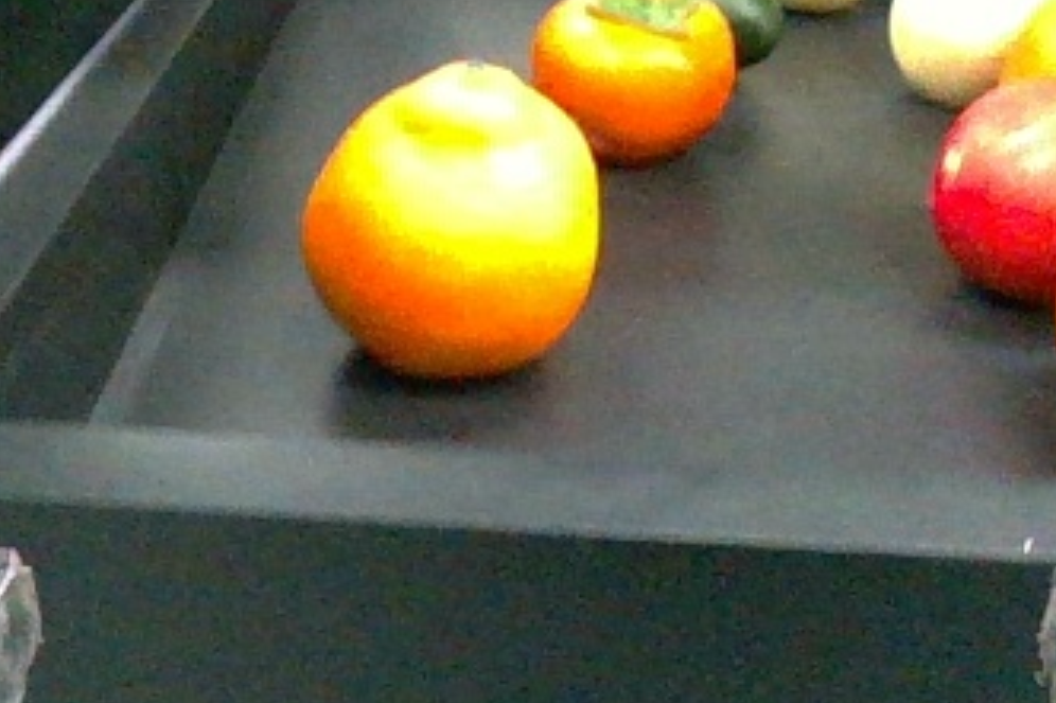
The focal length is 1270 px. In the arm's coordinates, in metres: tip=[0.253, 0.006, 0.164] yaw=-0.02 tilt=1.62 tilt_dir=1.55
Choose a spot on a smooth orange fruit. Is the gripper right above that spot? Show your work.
Smooth orange fruit: at (456, 221)
Spot straight below the gripper: below the image
Gap right in the image ≈ 0.004 m
Gap up in the image ≈ 0.248 m
Image right, in the arm's axes = (cos(yaw), sin(yaw)) = (cos(-0.02), sin(-0.02)) = (1.000, -0.020)
Image up, in the arm's axes = (-sin(yaw), cos(yaw)) = (0.020, 1.000)
Move = gap right · image right + gap up · image up = 0.004 · (1.000, -0.020) + 0.248 · (0.020, 1.000) = (0.009, 0.248) m
Goal = tip + move = (0.253, 0.006) + (0.009, 0.248) = (0.262, 0.254) m
Length of the move = √(0.009² + 0.248²) = 0.248 m
Lined up (within 0.02 m)? 0.248 ≥ 0.02, so no
